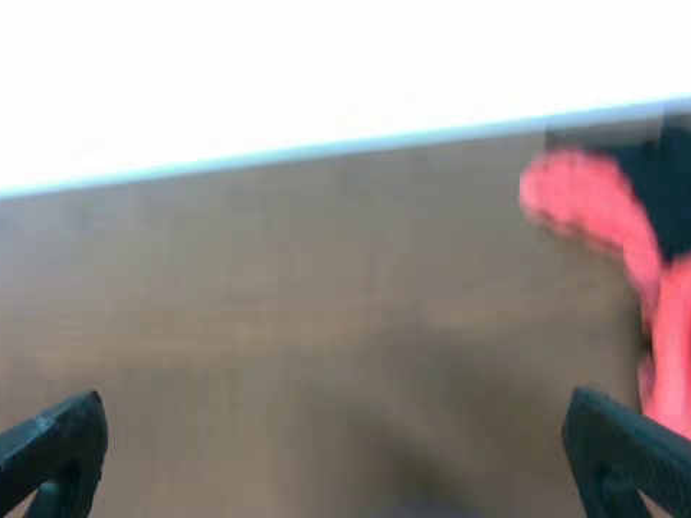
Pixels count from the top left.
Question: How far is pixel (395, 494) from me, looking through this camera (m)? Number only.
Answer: 0.274

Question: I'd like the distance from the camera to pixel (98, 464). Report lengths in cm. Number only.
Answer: 9.2

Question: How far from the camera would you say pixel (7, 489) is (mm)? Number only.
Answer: 66

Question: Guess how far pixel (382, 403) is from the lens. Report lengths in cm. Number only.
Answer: 32.1

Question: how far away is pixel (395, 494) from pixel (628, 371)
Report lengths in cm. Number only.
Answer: 18.1

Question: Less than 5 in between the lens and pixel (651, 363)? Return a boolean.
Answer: False

